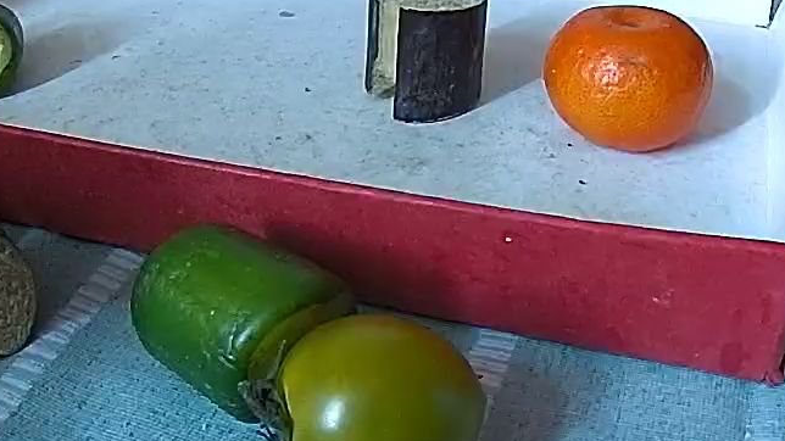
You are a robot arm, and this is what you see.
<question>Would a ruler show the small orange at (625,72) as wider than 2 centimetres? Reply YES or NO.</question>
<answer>YES</answer>
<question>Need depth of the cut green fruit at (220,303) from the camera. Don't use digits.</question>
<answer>fifteen centimetres</answer>
